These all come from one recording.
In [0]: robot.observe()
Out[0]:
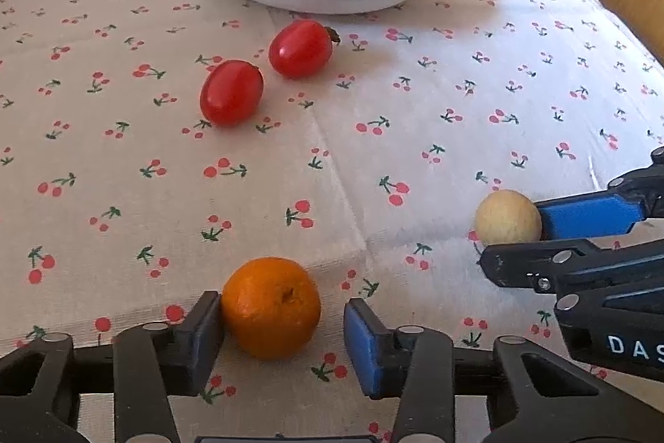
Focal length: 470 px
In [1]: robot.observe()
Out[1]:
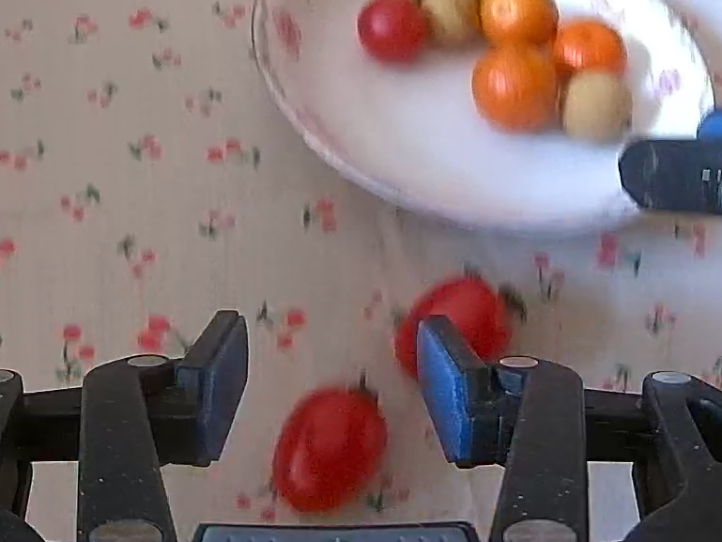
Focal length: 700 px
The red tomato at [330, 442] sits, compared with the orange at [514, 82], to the left in the photo.
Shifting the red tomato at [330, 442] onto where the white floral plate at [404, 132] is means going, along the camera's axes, 3 centimeters to the right, 9 centimeters up and 9 centimeters forward.
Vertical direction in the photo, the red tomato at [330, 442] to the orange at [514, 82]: up.
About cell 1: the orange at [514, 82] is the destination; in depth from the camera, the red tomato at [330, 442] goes farther
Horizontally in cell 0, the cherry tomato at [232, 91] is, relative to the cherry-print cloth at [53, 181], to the right.
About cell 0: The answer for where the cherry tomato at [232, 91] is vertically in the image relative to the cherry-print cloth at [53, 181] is up.
